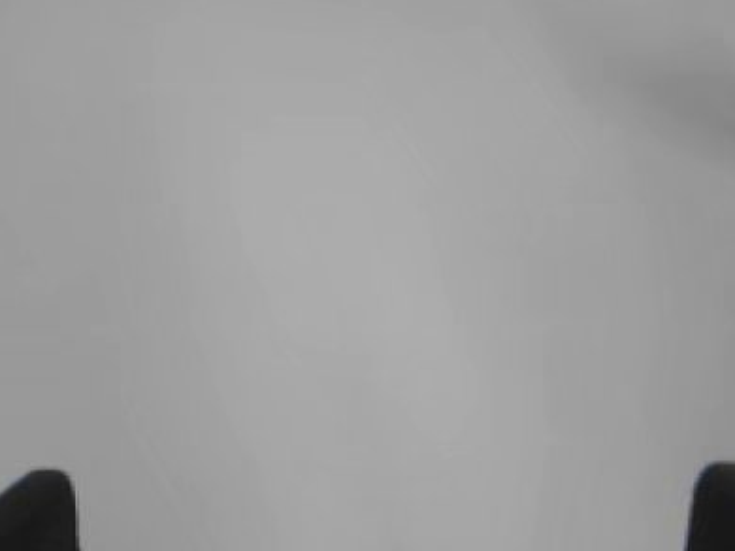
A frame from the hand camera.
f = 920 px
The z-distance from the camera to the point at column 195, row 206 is 46 centimetres.
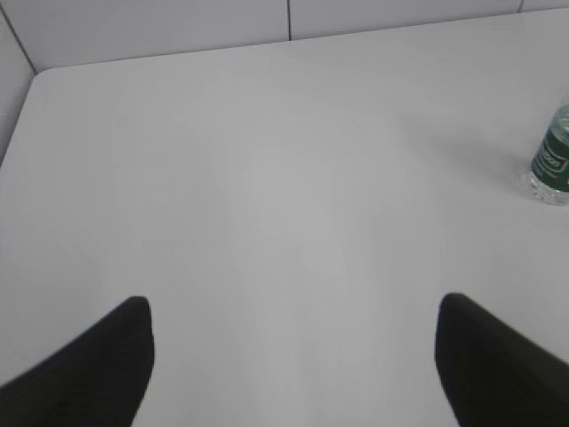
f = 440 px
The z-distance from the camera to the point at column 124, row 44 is 67 centimetres.
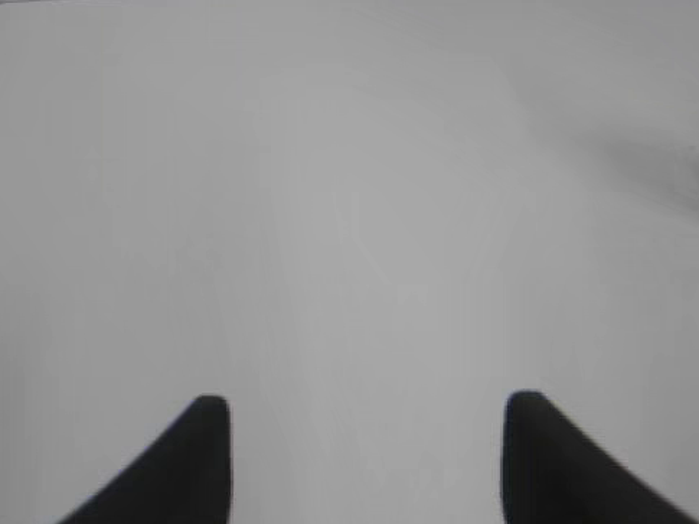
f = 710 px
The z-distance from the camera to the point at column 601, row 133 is 52 centimetres.
